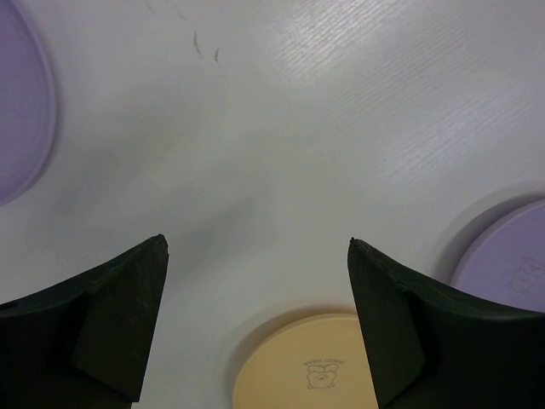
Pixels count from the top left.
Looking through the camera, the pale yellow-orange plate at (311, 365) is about 35.9 cm away.
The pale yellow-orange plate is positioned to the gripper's right.
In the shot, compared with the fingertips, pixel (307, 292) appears lower.
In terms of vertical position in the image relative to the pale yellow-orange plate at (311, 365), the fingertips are further up.
